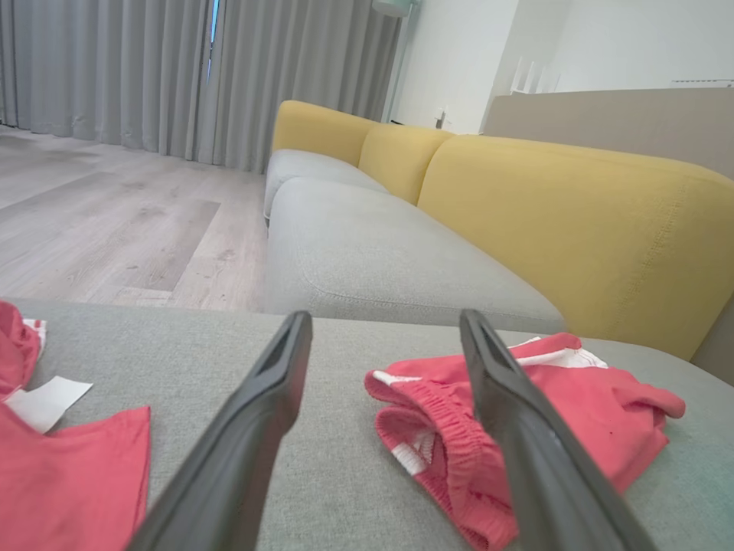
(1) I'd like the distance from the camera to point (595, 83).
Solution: 1.52m
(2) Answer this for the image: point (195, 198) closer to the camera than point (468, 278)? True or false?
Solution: False
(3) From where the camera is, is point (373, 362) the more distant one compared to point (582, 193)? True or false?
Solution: False
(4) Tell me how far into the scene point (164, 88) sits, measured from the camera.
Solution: 3.03m
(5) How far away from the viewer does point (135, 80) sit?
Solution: 2.97m
